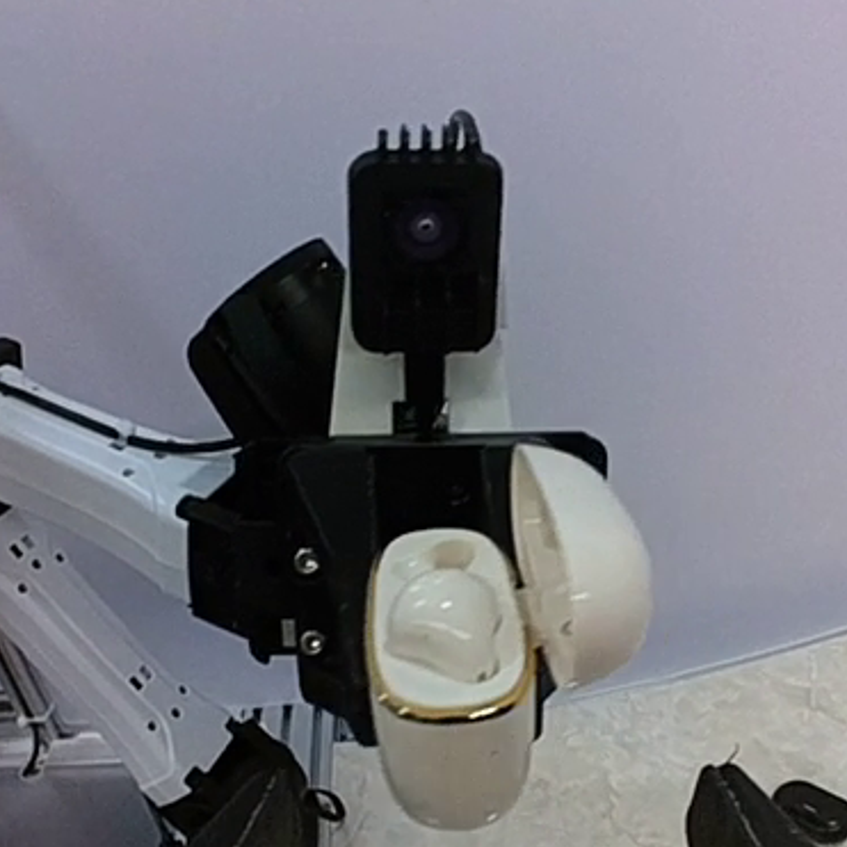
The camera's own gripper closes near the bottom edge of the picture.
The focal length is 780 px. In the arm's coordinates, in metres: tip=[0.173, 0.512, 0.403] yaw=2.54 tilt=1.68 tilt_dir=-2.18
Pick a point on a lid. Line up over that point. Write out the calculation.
Lid: pixel (581, 549)
Going straight down, the gripper lands at: (493, 811)
Gap right in the picture ≈ 0.015 m
Gap up in the picture ≈ 0.013 m
Picture right, in the arm's axes = (cos(yaw), sin(yaw)) = (cos(2.54), sin(2.54)) = (-0.824, 0.566)
Picture up, in the arm's axes = (-sin(yaw), cos(yaw)) = (-0.566, -0.824)
Move = gap right × picture right + gap up × picture up = 0.015 × (-0.824, 0.566) + 0.013 × (-0.566, -0.824) = (-0.020, -0.002) m
Target = tip + move = (0.173, 0.512) + (-0.020, -0.002) = (0.153, 0.510) m
Distance to move = √((-0.020)² + (-0.002)²) = 0.02010 m
Lined up to begin with (within 0.02 m)? 0.02010 ≥ 0.02, so no
